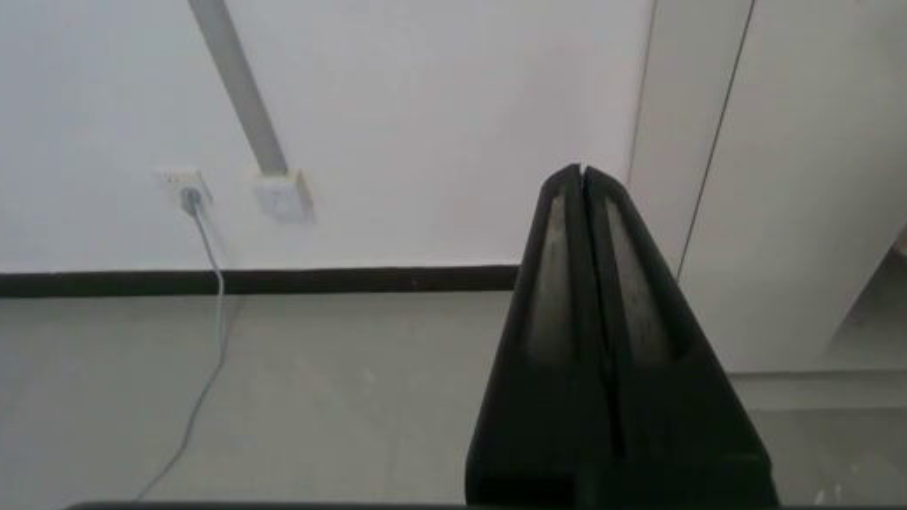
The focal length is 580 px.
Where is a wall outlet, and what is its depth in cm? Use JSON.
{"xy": [282, 191], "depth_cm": 96.0}
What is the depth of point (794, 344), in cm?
84.6
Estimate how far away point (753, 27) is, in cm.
46.6
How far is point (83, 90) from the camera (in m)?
0.861
